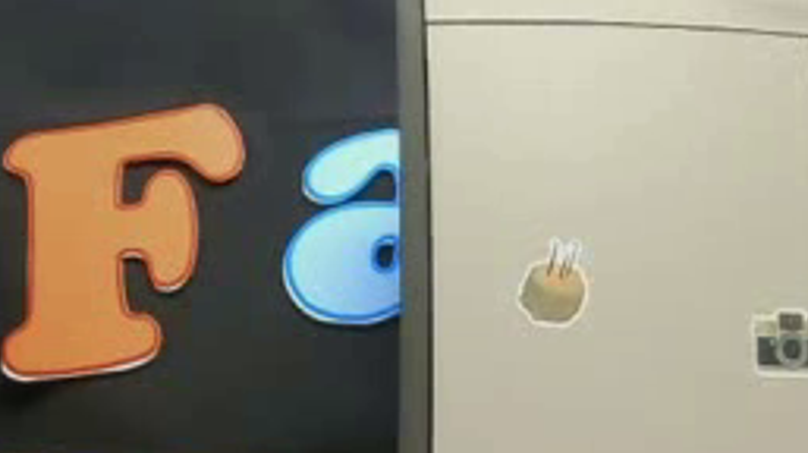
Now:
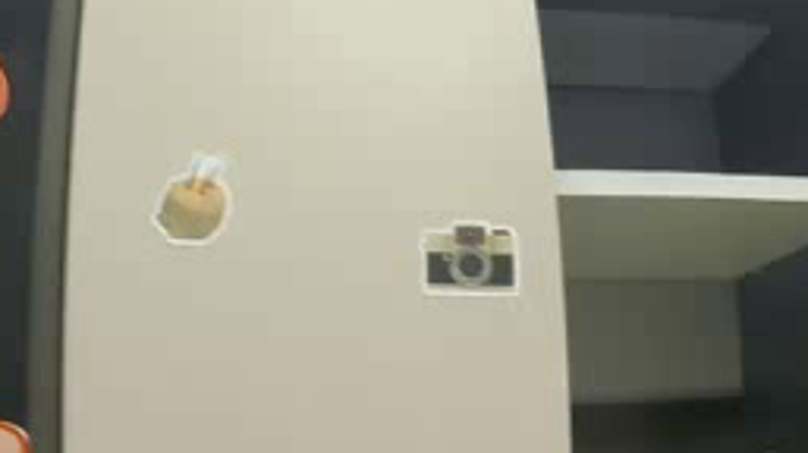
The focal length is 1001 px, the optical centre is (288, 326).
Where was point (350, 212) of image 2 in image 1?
[684, 297]
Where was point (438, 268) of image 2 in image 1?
[766, 352]
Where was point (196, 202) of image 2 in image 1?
[556, 287]
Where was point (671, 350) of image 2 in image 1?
out of view
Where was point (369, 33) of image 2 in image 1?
[693, 130]
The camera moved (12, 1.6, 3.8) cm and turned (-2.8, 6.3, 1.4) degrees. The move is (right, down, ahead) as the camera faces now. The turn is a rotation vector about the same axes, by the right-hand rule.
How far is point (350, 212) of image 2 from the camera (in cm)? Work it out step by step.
In image 1: (684, 297)
Lens distortion: too large to triangulate
Estimated depth ≈ 46.2 cm
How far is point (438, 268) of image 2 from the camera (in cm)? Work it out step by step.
In image 1: (766, 352)
Lens distortion: too large to triangulate
Estimated depth ≈ 45.4 cm
